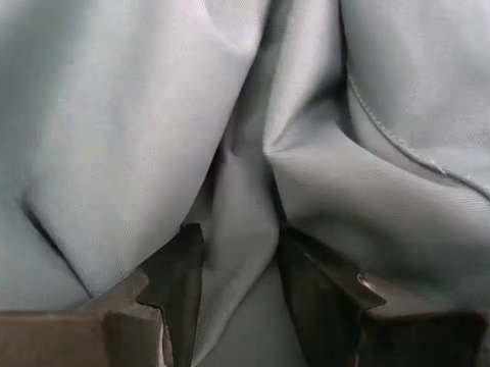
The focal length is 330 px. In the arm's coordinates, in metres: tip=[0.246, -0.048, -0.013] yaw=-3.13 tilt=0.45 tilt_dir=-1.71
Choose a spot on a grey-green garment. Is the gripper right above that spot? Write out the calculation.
Grey-green garment: pixel (238, 194)
Where the gripper would land: (238, 243)
Offset right in the picture ~ -0.001 m
Offset up in the picture ~ 0.016 m
Picture right, in the arm's axes = (cos(yaw), sin(yaw)) = (cos(-3.13), sin(-3.13)) = (-1.000, -0.012)
Picture up, in the arm's axes = (-sin(yaw), cos(yaw)) = (0.012, -1.000)
Move = offset right * picture right + offset up * picture up = -0.001 * (-1.000, -0.012) + 0.016 * (0.012, -1.000) = (0.001, -0.016) m
Target = tip + move = (0.246, -0.048) + (0.001, -0.016) = (0.247, -0.064) m
Distance to move = sqrt(0.001**2 + (-0.016)**2) = 0.016 m
Lined up (within 0.02 m)? 0.016 < 0.02, so yes
